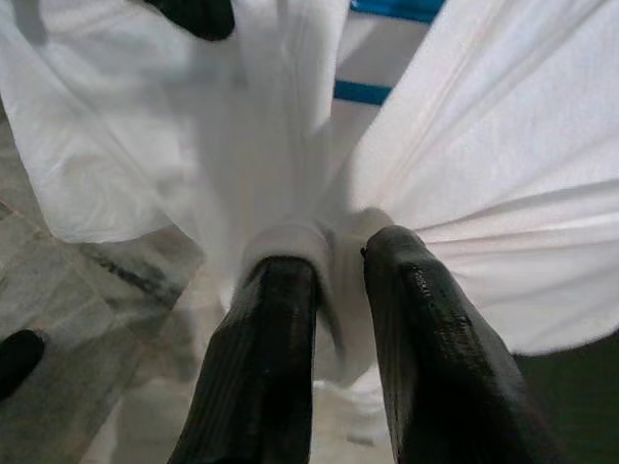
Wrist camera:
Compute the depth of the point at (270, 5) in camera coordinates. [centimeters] approximately 16.0 centimeters
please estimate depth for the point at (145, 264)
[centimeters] approximately 83.3 centimeters
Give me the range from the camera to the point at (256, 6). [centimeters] approximately 16.4 centimeters
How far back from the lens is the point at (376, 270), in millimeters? approximately 83 millimeters
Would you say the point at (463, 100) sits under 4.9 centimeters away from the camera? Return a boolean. false
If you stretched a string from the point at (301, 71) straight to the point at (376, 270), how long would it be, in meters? approximately 0.097 meters
